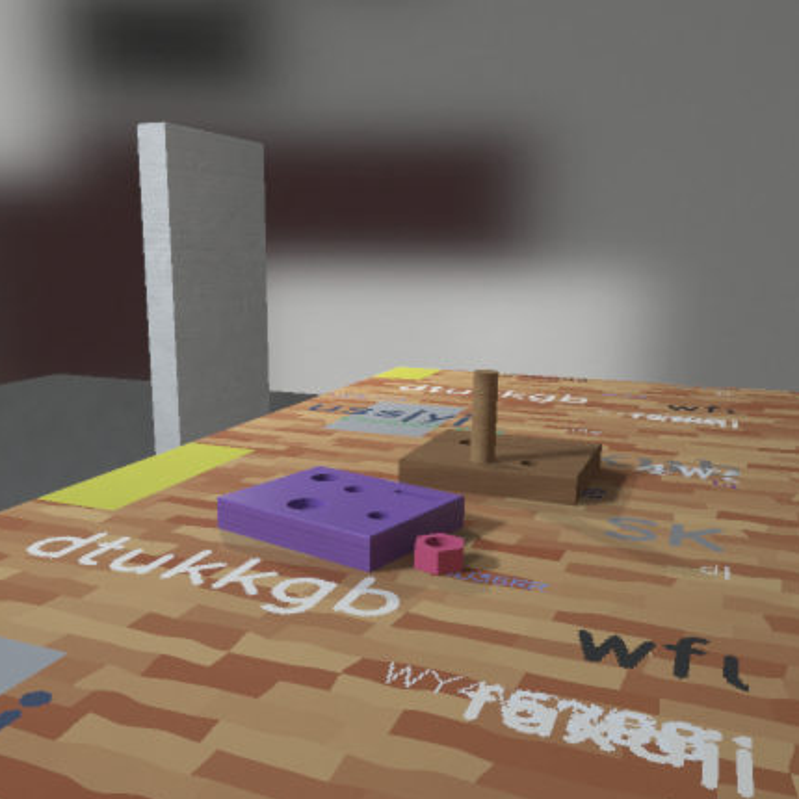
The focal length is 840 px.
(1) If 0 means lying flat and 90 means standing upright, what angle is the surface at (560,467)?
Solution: Approximately 1°
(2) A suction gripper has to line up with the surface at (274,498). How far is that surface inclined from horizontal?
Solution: Approximately 0°
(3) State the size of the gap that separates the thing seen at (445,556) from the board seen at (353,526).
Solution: Approximately 5mm
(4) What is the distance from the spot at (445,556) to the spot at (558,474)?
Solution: Approximately 99mm
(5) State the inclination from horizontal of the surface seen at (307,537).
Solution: Approximately 90°
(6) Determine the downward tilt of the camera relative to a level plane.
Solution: Approximately 10°
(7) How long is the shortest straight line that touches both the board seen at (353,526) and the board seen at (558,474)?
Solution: Approximately 33mm
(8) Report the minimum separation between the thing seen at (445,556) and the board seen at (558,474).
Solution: Approximately 79mm
